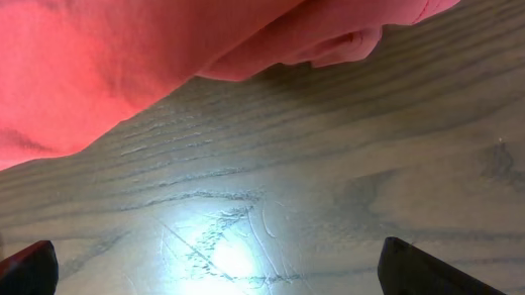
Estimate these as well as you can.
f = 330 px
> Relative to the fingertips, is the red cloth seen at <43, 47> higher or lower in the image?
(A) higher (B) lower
A
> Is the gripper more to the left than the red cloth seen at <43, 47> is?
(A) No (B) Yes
A
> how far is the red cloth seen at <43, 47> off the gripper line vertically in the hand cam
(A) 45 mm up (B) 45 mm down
A
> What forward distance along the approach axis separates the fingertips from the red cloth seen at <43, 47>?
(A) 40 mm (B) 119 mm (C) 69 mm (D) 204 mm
B
